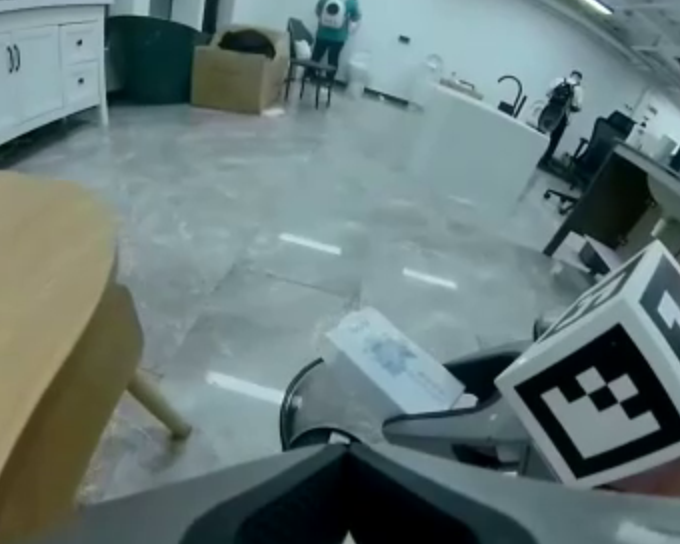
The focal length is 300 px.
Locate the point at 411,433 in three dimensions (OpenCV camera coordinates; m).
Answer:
(0.048, 0.109, 0.185)

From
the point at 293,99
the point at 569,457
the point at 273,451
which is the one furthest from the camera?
the point at 293,99

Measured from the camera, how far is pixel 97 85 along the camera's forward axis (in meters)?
1.366

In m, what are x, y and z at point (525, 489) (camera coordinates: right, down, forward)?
(0.052, 0.060, 0.064)

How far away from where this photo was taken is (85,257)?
204mm

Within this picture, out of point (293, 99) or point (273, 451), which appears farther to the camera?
point (293, 99)

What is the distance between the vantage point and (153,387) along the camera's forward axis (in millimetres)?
388

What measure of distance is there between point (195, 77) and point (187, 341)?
2.237 metres

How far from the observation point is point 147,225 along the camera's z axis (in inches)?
36.79

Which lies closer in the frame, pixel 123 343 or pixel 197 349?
pixel 123 343

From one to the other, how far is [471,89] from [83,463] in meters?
5.334

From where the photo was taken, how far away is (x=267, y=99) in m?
2.247

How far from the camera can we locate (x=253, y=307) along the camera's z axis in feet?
2.571

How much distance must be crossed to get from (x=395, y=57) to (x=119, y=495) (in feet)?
18.420

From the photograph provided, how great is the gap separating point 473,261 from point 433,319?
49.0 cm

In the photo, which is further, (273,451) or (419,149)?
(419,149)

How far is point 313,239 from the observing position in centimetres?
108.6

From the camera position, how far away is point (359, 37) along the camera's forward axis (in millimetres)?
4146

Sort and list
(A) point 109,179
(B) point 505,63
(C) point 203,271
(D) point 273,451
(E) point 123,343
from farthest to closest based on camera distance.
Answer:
(B) point 505,63 → (A) point 109,179 → (C) point 203,271 → (D) point 273,451 → (E) point 123,343

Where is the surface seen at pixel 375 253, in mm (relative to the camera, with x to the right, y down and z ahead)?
(129, -71, 1114)

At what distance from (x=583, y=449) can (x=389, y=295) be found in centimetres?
86.1

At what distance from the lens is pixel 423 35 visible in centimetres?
402.2

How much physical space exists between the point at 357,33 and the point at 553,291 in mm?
4834
